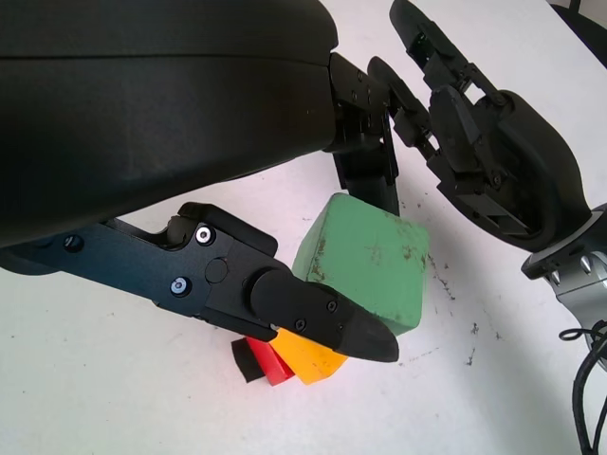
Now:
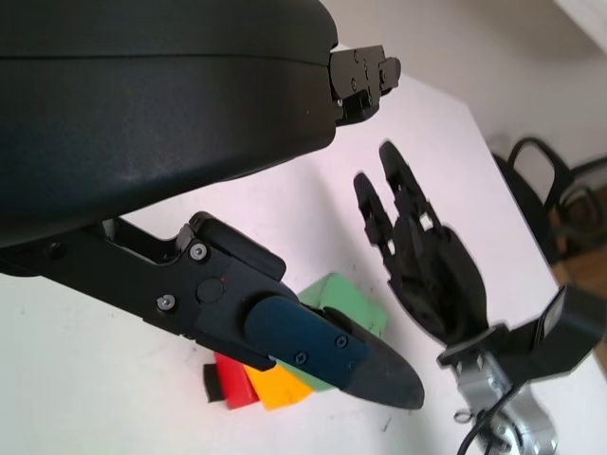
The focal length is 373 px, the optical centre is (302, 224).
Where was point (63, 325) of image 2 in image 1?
[62, 339]
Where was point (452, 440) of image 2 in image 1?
[559, 356]
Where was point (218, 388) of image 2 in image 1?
[254, 364]
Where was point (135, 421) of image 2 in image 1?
[167, 421]
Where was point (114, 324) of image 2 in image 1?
[119, 324]
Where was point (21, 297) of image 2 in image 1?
[9, 321]
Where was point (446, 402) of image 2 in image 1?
[542, 313]
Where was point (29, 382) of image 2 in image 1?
[42, 407]
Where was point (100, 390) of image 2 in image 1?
[121, 397]
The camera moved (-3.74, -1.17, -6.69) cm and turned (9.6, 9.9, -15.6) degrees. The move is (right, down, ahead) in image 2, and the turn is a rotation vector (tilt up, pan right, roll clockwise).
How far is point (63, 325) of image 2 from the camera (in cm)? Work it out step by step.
In image 1: (62, 339)
Lens distortion: small
With the camera's turn undone = (62, 339) rotated by (-9.6, -9.9, 15.6) degrees = (-98, 339)
Shift in x = -98 - 63 = -161 px
Pixels from centre = -98 - 302 = -400 px
Depth = (focal length * move right - pixels from centre * move ahead) / shift = (373 * (-3.74) - (-400) * (-6.69)) / (-161) = (-1395.02 - 2676) / (-161) = -4071.02 / (-161) = 25.3 cm
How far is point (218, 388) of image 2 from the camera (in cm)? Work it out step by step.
In image 1: (254, 364)
Lens distortion: small
With the camera's turn undone = (254, 364) rotated by (-9.6, -9.9, 15.6) degrees = (129, 419)
Shift in x = 129 - 218 = -89 px
Pixels from centre = 129 - 302 = -173 px
Depth = (focal length * move right - pixels from centre * move ahead) / shift = (373 * (-3.74) - (-173) * (-6.69)) / (-89) = (-1395.02 - 1157.37) / (-89) = -2552.39 / (-89) = 28.7 cm
